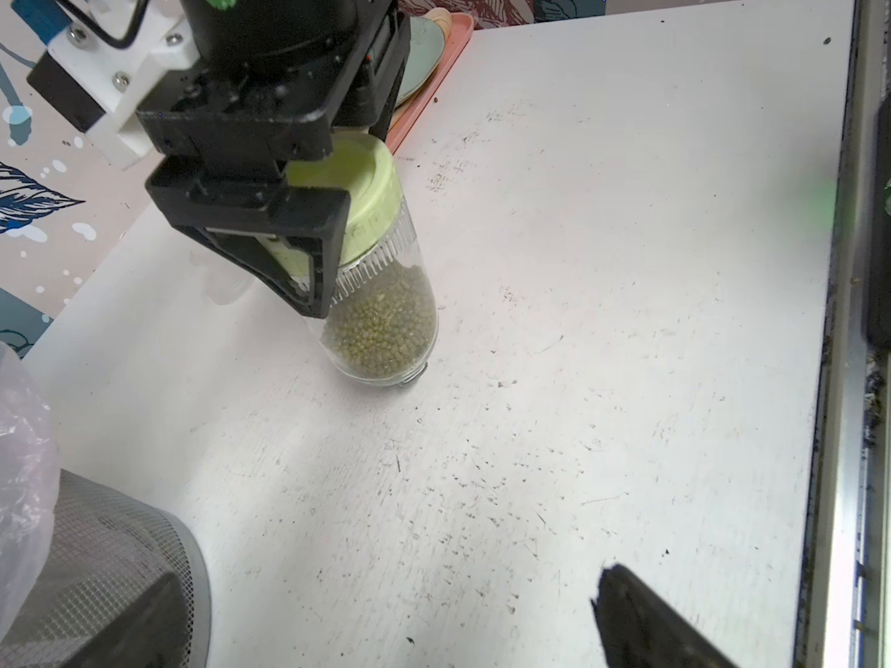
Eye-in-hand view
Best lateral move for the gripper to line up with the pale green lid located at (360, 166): left.
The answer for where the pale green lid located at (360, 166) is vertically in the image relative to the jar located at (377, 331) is up.
